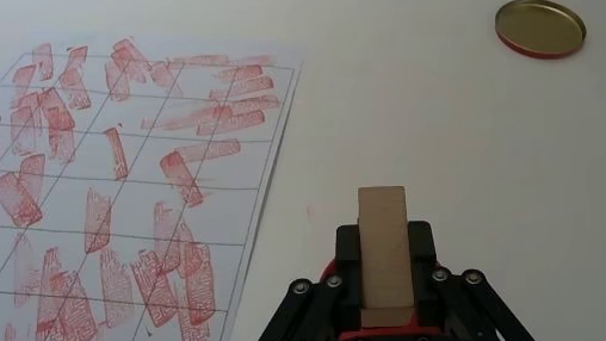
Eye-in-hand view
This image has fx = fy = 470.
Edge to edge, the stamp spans 17 mm.
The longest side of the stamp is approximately 47 mm.
